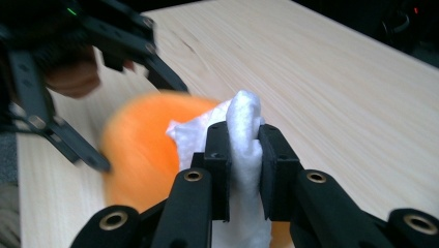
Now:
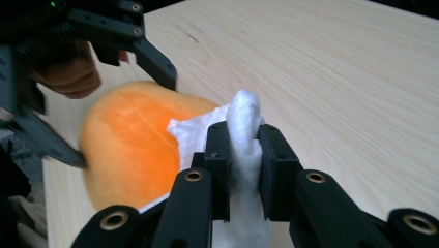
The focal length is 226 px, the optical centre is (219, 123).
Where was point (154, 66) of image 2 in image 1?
moved
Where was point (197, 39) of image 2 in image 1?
[192, 48]
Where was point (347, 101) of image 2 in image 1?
[334, 128]
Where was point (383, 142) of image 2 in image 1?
[365, 170]
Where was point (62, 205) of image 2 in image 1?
[42, 216]
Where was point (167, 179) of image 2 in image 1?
hidden
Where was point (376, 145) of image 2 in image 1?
[359, 173]
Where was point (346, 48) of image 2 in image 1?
[334, 74]
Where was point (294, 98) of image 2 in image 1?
[286, 120]
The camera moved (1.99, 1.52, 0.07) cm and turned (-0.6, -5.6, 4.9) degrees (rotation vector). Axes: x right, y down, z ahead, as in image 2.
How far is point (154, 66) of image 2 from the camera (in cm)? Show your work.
Same point in image 1: it moved, so can't triangulate
Depth by eye ≈ 15.4 cm
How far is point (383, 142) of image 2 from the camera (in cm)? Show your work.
Same point in image 1: (365, 170)
Lens distortion: small
With the camera's turn undone = (365, 170) rotated by (0.6, 5.6, -4.9) degrees = (402, 156)
Shift in x = 402 - 383 = 19 px
Pixels from centre = 402 - 219 = 183 px
Depth = (focal length · move right - pixels from centre · move ahead) / shift = (226 · 1.99 - 183 · 0.07) / 19 = (449.74 - 12.81) / 19 = 436.93 / 19 = 23.0 cm
